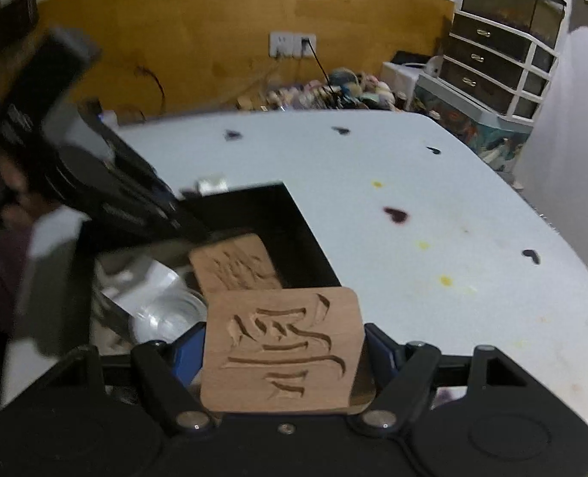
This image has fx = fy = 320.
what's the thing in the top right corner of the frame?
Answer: It's a small drawer unit with dark drawers and a white frame.
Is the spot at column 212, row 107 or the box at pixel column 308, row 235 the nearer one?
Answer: The box at pixel column 308, row 235 is nearer.
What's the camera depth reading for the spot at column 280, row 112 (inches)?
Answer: It's roughly 21.4 inches from the lens.
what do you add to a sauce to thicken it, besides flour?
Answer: Cornstarch mixed with cold water
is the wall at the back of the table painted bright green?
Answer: No, the wall at the back is a yellowish-brown wood colour.
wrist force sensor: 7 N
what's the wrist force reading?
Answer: The wrist force sensor reads 7 N.
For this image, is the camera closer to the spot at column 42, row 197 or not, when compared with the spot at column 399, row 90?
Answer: Yes.
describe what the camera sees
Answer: A gripper holds a tan block with carved markings near a dark open box on a white table, with another black gripper on the left and clutter and drawers at the back.
